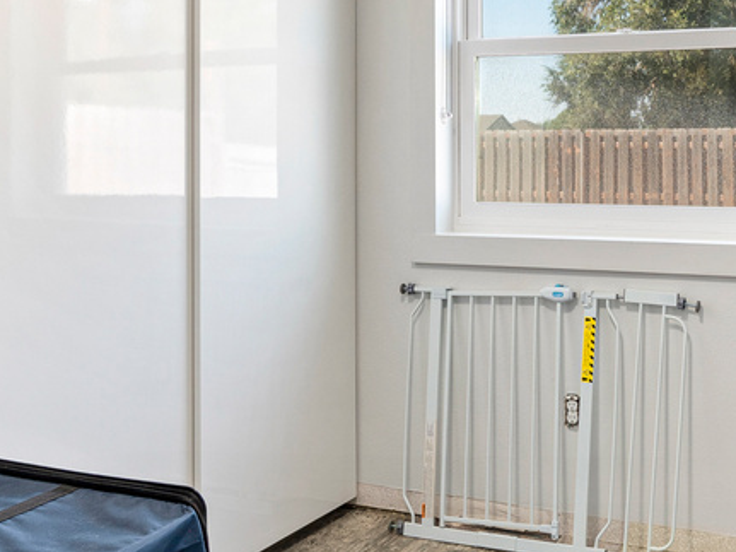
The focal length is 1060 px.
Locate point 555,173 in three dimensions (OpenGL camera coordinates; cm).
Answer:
(59, 32, -325)

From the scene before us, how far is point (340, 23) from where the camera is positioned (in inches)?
130

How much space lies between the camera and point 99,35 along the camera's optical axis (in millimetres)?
2501

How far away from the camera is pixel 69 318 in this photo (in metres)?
2.47

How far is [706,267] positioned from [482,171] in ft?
2.71

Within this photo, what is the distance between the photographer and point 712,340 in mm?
2902

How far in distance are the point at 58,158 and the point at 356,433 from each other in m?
1.47

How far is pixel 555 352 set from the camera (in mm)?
3121

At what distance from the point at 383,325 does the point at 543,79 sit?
3.06 feet

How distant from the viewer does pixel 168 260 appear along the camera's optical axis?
273cm

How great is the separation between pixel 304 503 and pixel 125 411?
0.81m

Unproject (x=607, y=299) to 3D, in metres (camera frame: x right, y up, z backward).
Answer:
(0.70, -0.07, -3.03)

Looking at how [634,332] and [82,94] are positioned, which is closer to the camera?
[82,94]

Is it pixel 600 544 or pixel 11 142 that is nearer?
pixel 11 142

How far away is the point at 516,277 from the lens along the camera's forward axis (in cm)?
320

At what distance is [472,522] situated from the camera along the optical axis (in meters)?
3.26

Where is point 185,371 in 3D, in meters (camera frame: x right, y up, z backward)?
(-0.45, -0.24, -2.82)

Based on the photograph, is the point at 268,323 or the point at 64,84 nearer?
the point at 64,84

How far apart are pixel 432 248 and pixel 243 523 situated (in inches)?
38.0

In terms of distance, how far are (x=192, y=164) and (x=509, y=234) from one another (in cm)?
101

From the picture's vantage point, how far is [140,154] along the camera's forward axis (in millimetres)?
2636
